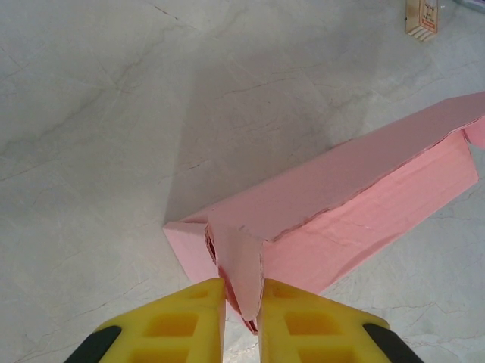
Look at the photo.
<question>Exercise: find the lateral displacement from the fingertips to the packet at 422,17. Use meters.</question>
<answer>Right 0.186 m.</answer>
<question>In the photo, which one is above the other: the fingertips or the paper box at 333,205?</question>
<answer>The paper box at 333,205.</answer>
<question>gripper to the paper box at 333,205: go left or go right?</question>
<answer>Right.</answer>
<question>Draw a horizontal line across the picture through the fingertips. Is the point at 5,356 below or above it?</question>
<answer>Below.</answer>
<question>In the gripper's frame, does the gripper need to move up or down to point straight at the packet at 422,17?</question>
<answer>Up.</answer>
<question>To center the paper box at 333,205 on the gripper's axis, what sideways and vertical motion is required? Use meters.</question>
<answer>Right 0.032 m, then up 0.021 m.</answer>
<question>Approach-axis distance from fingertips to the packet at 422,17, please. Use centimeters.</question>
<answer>Roughly 27.2 cm.</answer>
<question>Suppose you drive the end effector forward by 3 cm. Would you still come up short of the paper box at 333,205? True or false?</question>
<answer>False.</answer>
